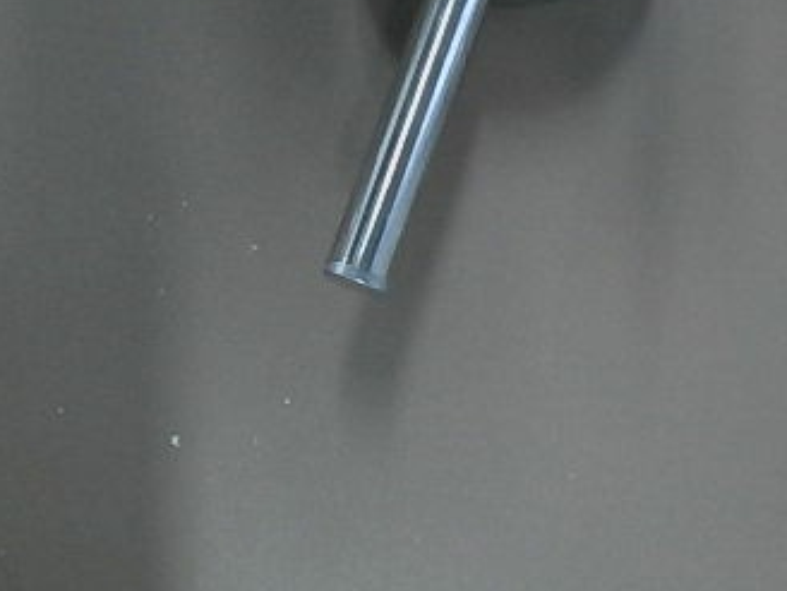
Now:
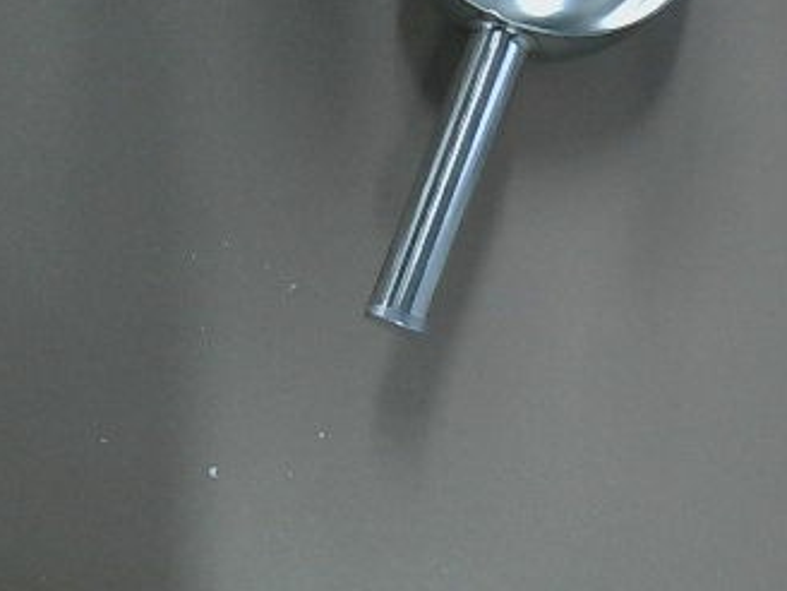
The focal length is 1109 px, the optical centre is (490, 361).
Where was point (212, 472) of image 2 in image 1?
[174, 441]
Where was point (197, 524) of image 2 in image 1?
[160, 495]
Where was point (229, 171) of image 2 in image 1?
[184, 129]
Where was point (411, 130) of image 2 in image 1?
[372, 82]
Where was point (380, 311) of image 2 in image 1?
[339, 268]
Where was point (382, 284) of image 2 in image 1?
[341, 241]
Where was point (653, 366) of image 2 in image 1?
[629, 324]
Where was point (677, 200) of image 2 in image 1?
[651, 152]
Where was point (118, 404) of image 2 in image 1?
[75, 373]
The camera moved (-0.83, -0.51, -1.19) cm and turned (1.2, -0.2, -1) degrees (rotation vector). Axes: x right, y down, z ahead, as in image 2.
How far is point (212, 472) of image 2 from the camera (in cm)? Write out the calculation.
In image 1: (174, 441)
Lens distortion: small
Corrected for the turn = (174, 441) rotated by (-1.2, 0.2, 1) degrees = (176, 459)
Shift in x = 176 - 212 = -36 px
Pixels from centre = 176 - 490 = -314 px
Depth = (focal length * move right - pixels from centre * move ahead) / shift = (1109 * (-0.83) - (-314) * (-1.19)) / (-36) = (-920.47 - 373.66) / (-36) = -1294.13 / (-36) = 35.9 cm
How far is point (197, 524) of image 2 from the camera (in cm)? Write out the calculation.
In image 1: (160, 495)
Lens distortion: small
Corrected for the turn = (160, 495) rotated by (-1.2, 0.2, 1) degrees = (161, 513)
Shift in x = 161 - 197 = -36 px
Pixels from centre = 161 - 490 = -329 px
Depth = (focal length * move right - pixels from centre * move ahead) / shift = (1109 * (-0.83) - (-329) * (-1.19)) / (-36) = (-920.47 - 391.51) / (-36) = -1311.98 / (-36) = 36.4 cm
